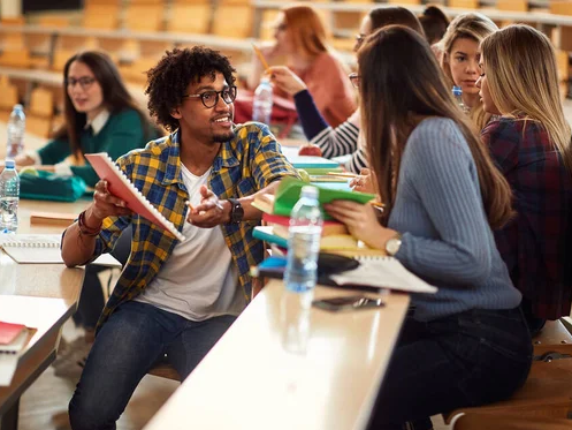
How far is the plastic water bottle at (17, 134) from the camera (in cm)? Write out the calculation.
Opposite edges: (17, 103), (14, 158)
True size ≈ 29.4 cm
Apparent size = √((17 - 14)² + (158 - 103)²) = 55 px
Focal length ≈ 930 px
Distance from the camera = focal length × true size / apparent size = 930 × 29.4 / 55 = 497.1 cm
